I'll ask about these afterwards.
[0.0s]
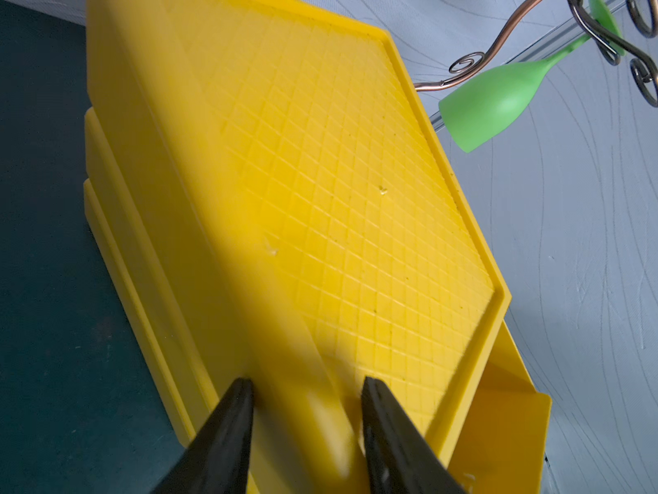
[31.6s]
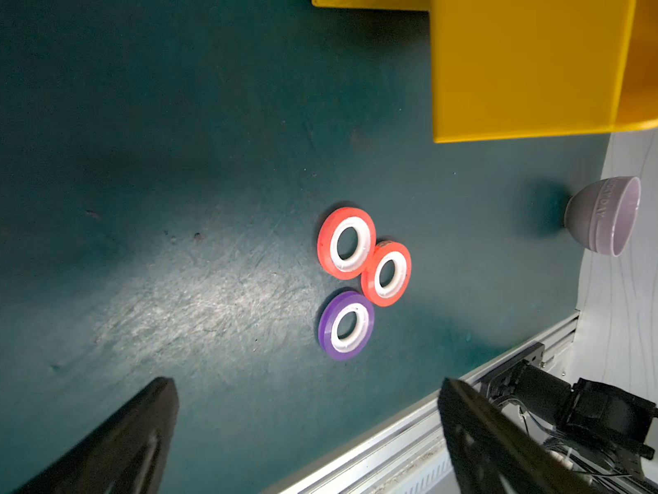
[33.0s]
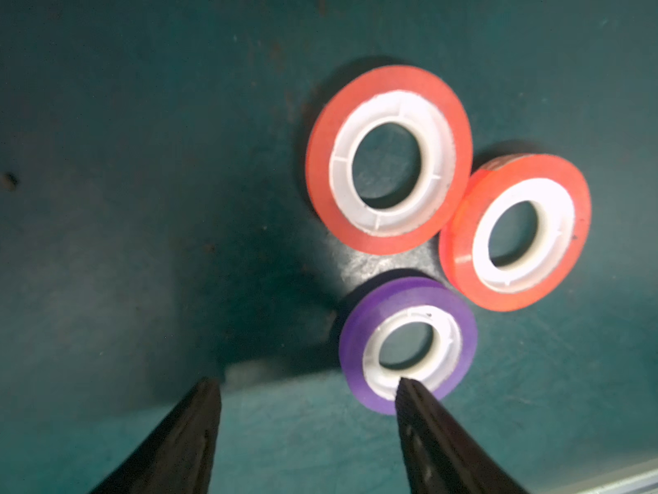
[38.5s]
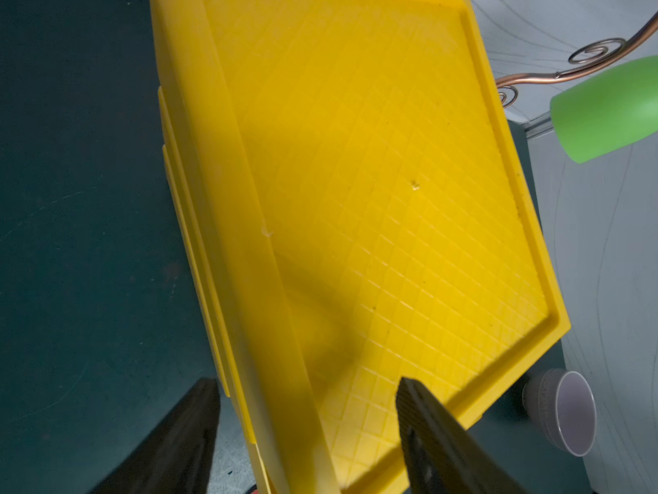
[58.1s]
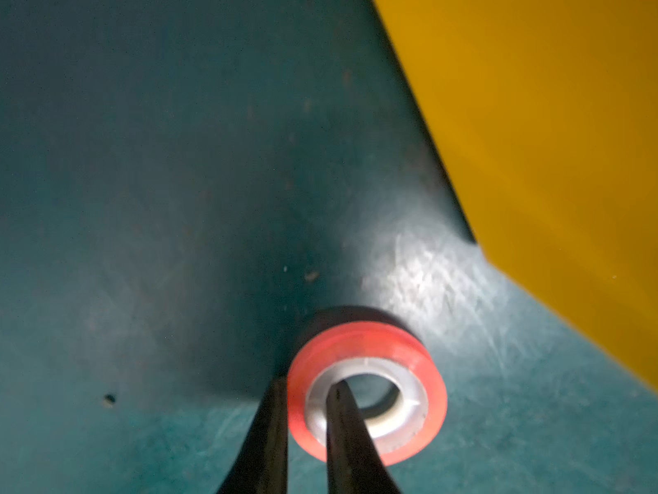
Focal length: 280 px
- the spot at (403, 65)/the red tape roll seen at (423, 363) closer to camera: spot at (403, 65)
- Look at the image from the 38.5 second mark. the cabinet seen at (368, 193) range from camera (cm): 12
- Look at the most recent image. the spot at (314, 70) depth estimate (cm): 6
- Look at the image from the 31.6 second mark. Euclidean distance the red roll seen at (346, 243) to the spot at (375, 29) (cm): 14
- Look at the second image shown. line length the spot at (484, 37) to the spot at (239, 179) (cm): 12
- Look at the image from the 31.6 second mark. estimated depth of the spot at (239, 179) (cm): 15
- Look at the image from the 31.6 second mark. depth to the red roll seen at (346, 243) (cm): 21
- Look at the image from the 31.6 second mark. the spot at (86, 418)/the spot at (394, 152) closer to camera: spot at (86, 418)
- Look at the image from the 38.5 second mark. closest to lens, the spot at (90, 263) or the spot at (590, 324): spot at (90, 263)
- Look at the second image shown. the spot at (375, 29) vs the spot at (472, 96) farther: spot at (375, 29)
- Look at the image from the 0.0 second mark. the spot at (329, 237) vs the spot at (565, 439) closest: spot at (329, 237)
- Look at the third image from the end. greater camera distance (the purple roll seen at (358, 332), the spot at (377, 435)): spot at (377, 435)
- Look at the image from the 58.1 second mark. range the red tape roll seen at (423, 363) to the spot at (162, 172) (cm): 9
